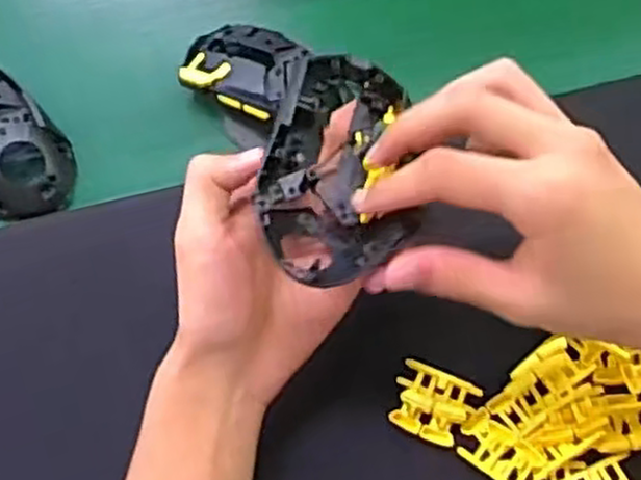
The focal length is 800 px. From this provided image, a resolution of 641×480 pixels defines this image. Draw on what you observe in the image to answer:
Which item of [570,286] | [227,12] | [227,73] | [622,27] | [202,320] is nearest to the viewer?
[570,286]

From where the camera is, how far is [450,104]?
0.337 metres

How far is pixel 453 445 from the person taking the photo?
0.421 m

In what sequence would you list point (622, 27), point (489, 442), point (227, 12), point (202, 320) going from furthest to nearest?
1. point (622, 27)
2. point (227, 12)
3. point (489, 442)
4. point (202, 320)

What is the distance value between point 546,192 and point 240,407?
0.569ft

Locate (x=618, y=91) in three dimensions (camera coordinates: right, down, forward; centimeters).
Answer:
(22.8, -11.3, 61.8)

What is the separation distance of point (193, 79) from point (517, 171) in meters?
0.250

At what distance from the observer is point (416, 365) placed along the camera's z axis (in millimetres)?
441

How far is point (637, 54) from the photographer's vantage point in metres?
0.613

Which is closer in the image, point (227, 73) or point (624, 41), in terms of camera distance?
point (227, 73)

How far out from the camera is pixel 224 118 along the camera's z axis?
51.3cm

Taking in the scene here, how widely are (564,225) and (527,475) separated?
16.0 centimetres

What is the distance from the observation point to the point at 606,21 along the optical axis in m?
0.618

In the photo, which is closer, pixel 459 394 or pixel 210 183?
pixel 210 183

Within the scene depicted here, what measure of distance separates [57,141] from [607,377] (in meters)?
0.355

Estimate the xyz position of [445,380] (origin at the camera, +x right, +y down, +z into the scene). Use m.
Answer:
(0.069, 0.078, 0.438)

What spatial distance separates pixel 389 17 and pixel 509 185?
1.304 ft

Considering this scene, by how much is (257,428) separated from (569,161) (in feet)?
0.632

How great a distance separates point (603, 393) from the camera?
1.399ft

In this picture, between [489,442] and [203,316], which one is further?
[489,442]

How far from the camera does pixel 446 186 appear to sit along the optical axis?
1.077ft

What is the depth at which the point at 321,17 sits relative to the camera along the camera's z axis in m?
0.687

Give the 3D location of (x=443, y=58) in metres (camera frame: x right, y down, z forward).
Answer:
(0.104, -0.153, 0.686)
